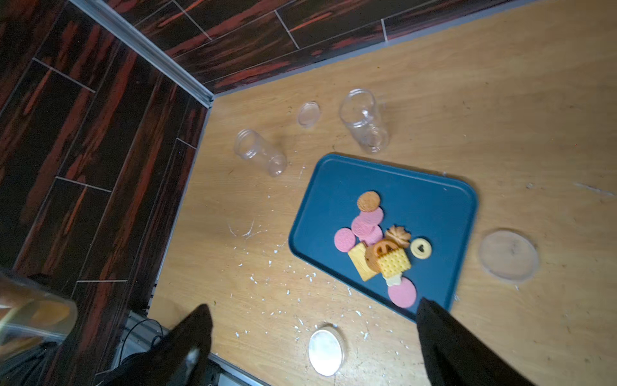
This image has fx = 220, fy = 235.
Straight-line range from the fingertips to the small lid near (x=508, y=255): 0.35m.
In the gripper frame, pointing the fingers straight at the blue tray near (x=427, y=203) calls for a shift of 0.19m to the right and 0.09m down.
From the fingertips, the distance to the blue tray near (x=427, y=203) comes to 0.34m.
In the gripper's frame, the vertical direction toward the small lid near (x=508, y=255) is down.
